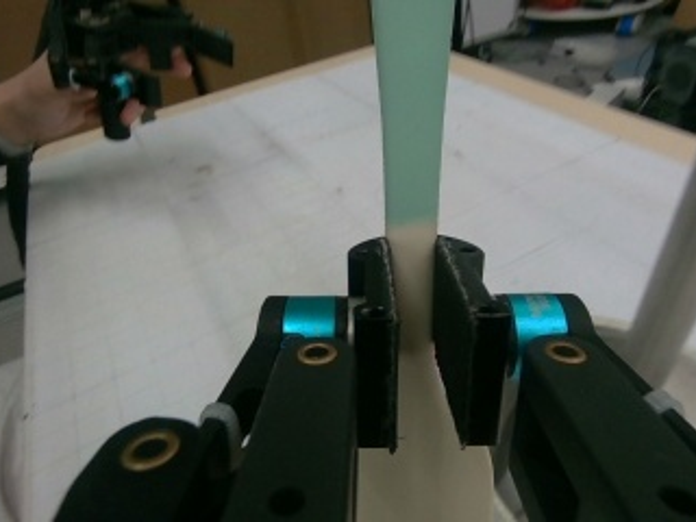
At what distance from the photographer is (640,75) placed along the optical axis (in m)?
2.00

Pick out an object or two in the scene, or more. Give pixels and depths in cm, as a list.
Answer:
- utensil (409, 131): 8.9 cm

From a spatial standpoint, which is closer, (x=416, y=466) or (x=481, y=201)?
(x=416, y=466)

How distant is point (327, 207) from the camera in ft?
1.32

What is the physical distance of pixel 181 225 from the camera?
415 mm

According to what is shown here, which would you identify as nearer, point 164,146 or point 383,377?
point 383,377

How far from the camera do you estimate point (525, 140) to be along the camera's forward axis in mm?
447

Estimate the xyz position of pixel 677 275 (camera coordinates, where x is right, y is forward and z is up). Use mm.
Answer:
(107, 149, -5)

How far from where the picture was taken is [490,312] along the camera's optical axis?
2.86 inches

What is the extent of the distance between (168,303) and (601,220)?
319 mm

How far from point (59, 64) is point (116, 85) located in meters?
0.04

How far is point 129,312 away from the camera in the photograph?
0.34 meters

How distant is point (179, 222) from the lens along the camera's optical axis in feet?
1.37

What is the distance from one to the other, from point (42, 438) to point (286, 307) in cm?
26.0

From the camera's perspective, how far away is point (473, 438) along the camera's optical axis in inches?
3.03

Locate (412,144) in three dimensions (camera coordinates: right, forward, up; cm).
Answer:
(1.2, 9.1, 2.2)

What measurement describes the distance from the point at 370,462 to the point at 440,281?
0.160 feet

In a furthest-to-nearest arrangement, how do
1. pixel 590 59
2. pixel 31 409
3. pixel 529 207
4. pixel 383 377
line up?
pixel 590 59, pixel 529 207, pixel 31 409, pixel 383 377
